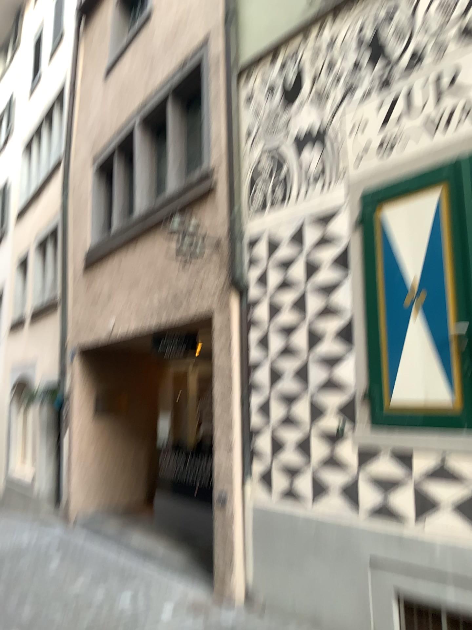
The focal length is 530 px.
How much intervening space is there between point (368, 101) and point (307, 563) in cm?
327

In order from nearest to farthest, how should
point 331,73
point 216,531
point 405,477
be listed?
point 405,477 < point 331,73 < point 216,531

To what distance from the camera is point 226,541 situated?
436 cm

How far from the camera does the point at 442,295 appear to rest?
3.14 m

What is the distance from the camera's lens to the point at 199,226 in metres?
4.95

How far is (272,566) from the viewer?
12.9 feet

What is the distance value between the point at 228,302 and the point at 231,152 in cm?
137

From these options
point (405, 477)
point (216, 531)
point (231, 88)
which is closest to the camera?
point (405, 477)

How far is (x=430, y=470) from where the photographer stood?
311 centimetres

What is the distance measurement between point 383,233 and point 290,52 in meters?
1.85

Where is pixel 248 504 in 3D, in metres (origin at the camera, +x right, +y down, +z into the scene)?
(0.09, 1.53, 4.23)

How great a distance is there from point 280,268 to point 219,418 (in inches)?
56.4

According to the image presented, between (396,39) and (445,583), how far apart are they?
11.2 feet

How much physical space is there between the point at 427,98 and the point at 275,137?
4.44 ft

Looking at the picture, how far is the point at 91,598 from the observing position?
14.4 ft

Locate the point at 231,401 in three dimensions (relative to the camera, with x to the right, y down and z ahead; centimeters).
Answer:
(-5, 74, 446)

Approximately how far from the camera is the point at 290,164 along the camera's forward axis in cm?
422

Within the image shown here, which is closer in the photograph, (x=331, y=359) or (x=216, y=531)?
(x=331, y=359)

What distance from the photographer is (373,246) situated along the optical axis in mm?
3525

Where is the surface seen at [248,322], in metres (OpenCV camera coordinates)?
(0.09, 0.08, 4.39)

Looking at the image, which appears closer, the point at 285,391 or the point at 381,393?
the point at 381,393

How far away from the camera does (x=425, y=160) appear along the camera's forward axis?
336 cm
